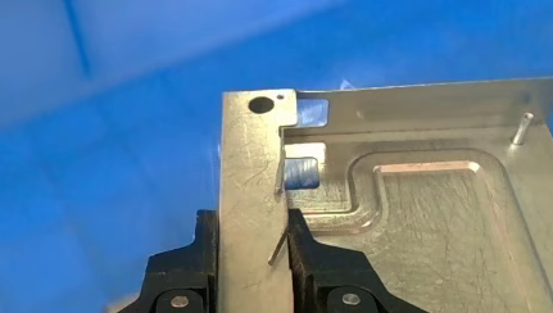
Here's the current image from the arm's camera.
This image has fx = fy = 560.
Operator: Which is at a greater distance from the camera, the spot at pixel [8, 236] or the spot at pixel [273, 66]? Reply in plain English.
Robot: Of the spot at pixel [8, 236] and the spot at pixel [273, 66], the one farther from the camera is the spot at pixel [273, 66].
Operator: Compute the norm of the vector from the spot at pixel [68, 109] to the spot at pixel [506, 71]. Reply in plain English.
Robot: The real-world distance between the spot at pixel [68, 109] and the spot at pixel [506, 71] is approximately 252 millimeters.
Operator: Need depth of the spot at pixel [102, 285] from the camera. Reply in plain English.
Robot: In this image, the depth of the spot at pixel [102, 285] is roughly 232 millimeters.
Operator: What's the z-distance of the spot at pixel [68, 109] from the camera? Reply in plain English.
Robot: The estimated depth of the spot at pixel [68, 109] from the camera is 312 millimeters.
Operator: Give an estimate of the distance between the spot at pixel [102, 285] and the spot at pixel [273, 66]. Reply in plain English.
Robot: The real-world distance between the spot at pixel [102, 285] and the spot at pixel [273, 66] is approximately 173 millimeters.
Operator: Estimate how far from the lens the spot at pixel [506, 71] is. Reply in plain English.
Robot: Measured from the camera, the spot at pixel [506, 71] is 344 millimeters away.
